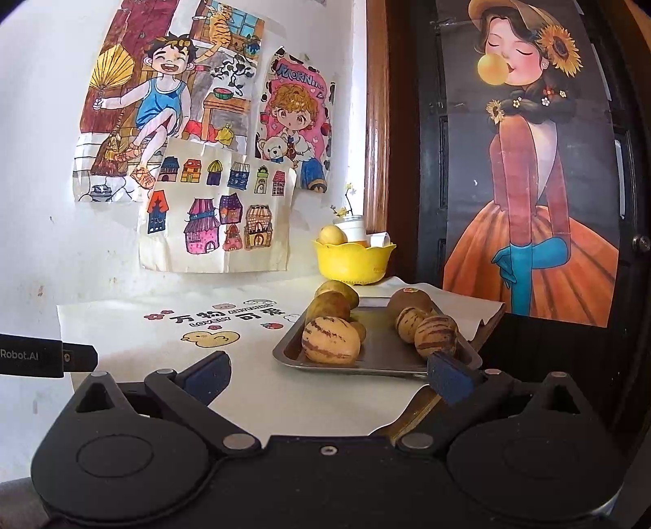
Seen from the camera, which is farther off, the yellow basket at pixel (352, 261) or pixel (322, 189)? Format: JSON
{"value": "pixel (322, 189)"}
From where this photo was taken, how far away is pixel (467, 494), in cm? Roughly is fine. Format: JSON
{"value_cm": 4}
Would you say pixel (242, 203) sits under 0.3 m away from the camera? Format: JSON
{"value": false}
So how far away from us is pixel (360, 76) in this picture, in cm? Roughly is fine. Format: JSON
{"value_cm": 80}
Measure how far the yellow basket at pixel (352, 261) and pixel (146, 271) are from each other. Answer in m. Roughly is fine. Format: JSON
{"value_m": 0.44}
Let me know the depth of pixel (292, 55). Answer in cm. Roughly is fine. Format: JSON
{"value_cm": 64}
